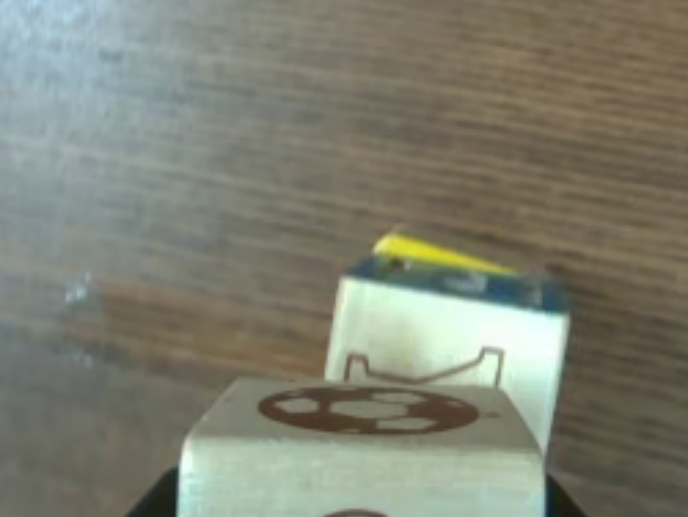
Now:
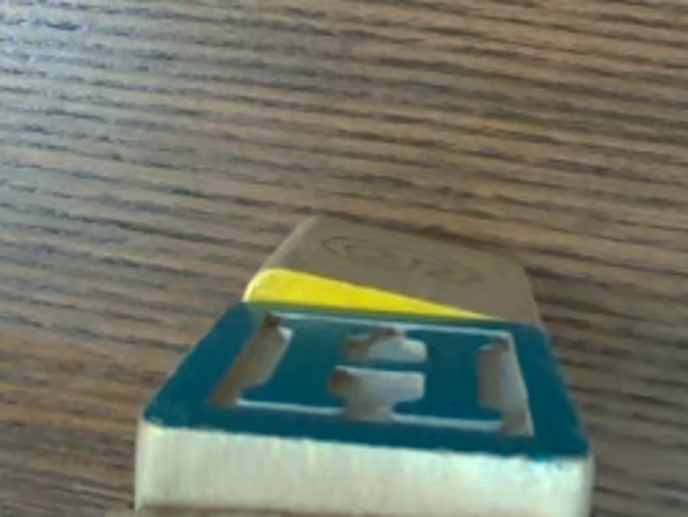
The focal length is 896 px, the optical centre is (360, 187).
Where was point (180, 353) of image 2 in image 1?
[309, 316]
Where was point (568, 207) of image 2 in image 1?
[578, 225]
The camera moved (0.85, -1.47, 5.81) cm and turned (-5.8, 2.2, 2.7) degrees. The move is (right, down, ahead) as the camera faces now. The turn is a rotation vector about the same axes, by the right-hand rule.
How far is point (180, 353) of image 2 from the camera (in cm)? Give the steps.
Same point in image 1: (309, 316)
Lens distortion: small
With the camera's turn undone = (309, 316) rotated by (5.8, -2.2, -2.7) degrees = (279, 228)
Parallax in y = 228 − 353 = -125 px
Pixels from centre = 228 − 187 = 41 px
Depth = (focal length × move down − pixels from centre × move ahead) ÷ parallax = (896 × (-1.47) − 41 × 5.81) ÷ (-125) = (-1317.12 − 238.21) ÷ (-125) = -1555.33 ÷ (-125) = 12.4 cm
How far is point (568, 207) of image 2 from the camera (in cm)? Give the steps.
Same point in image 1: (578, 225)
Lens distortion: small
With the camera's turn undone = (578, 225) rotated by (5.8, -2.2, -2.7) degrees = (542, 125)
Parallax in y = 125 − 207 = -82 px
Pixels from centre = 125 − 187 = -62 px
Depth = (focal length × move down − pixels from centre × move ahead) ÷ parallax = (896 × (-1.47) − (-62) × 5.81) ÷ (-82) = (-1317.12 − (-360.22)) ÷ (-82) = -956.9 ÷ (-82) = 11.7 cm
